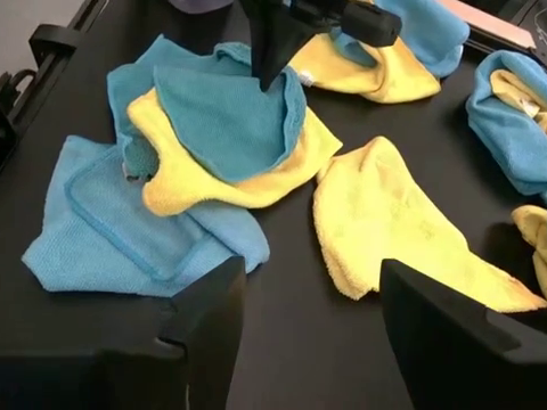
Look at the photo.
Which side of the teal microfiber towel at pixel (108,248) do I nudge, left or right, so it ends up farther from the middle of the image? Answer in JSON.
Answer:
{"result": "right"}
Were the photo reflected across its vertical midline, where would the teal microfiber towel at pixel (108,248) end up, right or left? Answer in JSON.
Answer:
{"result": "right"}
